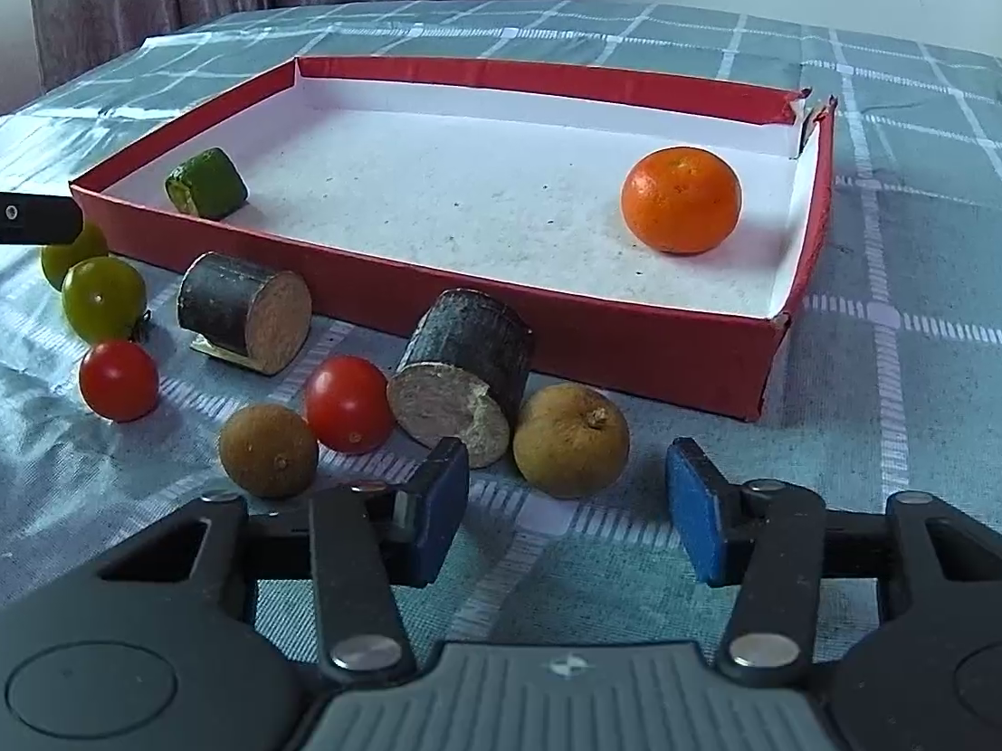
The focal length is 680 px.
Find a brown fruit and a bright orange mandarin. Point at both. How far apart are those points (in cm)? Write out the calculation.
Brown fruit: pixel (571, 438), depth ≈ 15.4 cm
Bright orange mandarin: pixel (682, 193), depth ≈ 23.9 cm
Difference across the image ≈ 8.0 cm
Depth difference = 23.9 − 15.4 = 8.5 cm
Distance = √(difference across the image² + depth difference²) = √(8.0² + 8.5²) = 11.7 cm
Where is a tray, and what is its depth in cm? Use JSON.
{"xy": [400, 180], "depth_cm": 31.1}
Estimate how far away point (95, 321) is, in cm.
20.0
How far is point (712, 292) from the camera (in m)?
0.23
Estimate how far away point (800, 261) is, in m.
0.20
